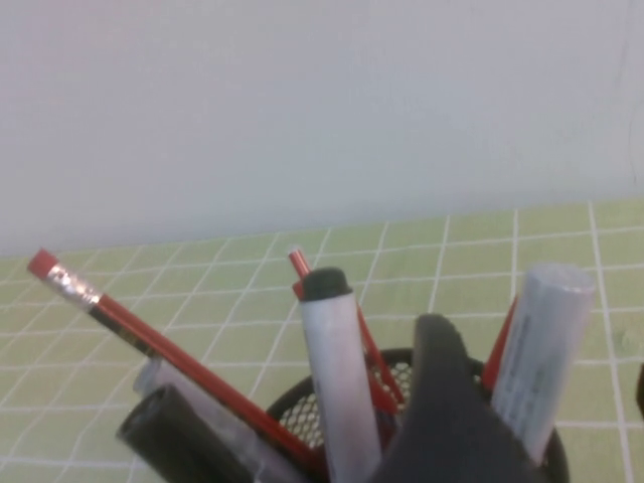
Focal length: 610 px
Let me know the depth of the surface at 121,292.
Answer: 0.510 metres.
Could you figure out which of the surface at 243,32 and the grey-white marker at 541,352 is farther away?
Answer: The surface at 243,32.
How far apart are the surface at 121,292 and the grey-white marker at 541,352 in real space, point to point?
Answer: 0.425 metres.
For this image, is the camera closer to the surface at 375,161 or not, when compared with the surface at 106,209?
Answer: Yep.
Of the surface at 102,455 and the surface at 394,229, which is a longer way from the camera?
Answer: The surface at 394,229.
